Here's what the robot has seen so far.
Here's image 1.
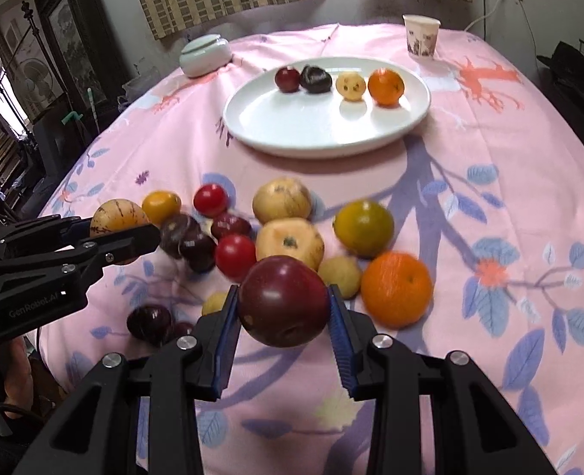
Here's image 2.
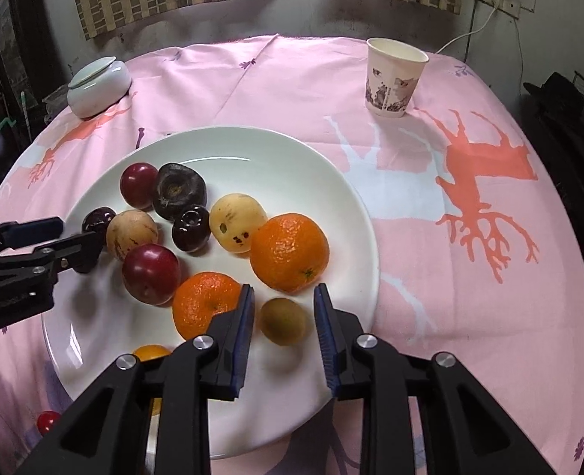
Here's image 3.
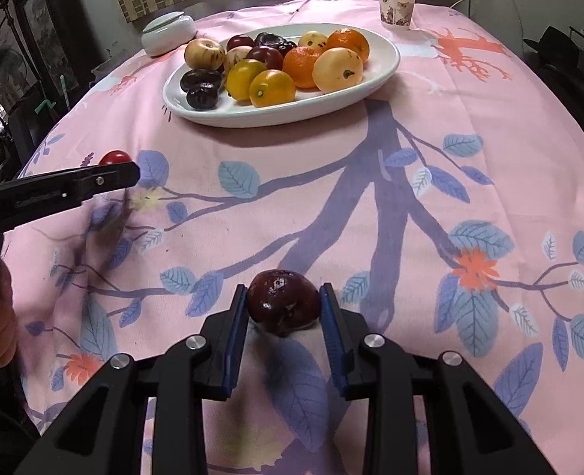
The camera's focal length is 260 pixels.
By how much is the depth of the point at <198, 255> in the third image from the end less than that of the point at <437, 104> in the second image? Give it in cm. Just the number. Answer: 8.9
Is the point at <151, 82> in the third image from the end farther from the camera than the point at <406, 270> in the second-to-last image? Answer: yes
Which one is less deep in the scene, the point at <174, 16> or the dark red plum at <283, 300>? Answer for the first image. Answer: dark red plum at <283, 300>
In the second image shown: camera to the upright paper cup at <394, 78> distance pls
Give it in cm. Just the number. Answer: 22.6
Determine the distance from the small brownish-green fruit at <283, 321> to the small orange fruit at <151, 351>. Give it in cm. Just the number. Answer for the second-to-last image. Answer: 8.0
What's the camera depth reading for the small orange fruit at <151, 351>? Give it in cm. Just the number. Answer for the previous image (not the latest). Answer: 12.6
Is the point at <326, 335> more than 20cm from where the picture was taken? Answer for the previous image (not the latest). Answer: no
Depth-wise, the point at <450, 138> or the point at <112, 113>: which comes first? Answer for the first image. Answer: point at <450, 138>
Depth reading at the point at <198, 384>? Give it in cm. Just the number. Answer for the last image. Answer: 6.6
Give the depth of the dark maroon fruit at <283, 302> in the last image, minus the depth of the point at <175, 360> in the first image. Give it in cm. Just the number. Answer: 4.2
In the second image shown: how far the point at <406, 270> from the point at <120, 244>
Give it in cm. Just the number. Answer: 20.2
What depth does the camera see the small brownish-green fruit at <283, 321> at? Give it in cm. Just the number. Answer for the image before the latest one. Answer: 13.7
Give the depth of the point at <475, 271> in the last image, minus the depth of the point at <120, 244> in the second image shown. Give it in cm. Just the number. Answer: -4.2
